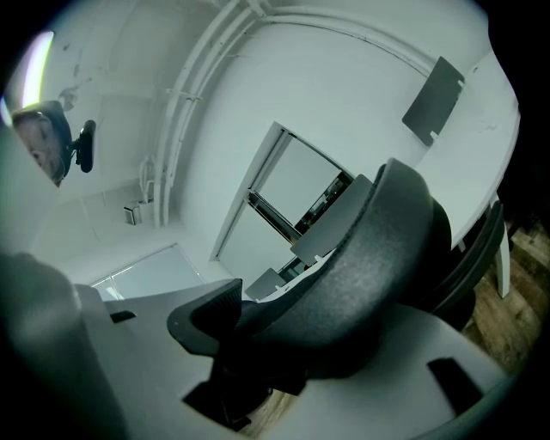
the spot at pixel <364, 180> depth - 0.67 m.
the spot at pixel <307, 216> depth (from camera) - 1.18 m.
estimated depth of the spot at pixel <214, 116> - 1.14 m.
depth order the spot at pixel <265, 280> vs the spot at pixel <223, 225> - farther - The spot at pixel <223, 225>.
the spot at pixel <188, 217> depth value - 1.89 m.
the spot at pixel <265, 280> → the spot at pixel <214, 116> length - 1.88 m.
